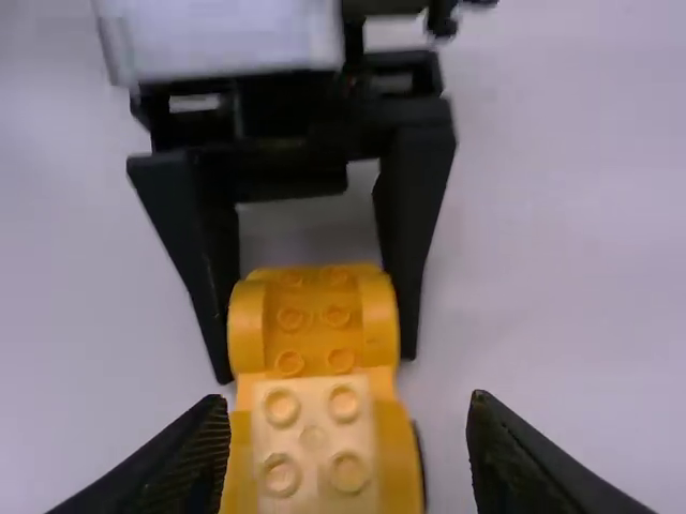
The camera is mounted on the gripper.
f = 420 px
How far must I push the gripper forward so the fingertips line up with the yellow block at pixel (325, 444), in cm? about 0.8 cm
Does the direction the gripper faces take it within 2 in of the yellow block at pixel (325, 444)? yes
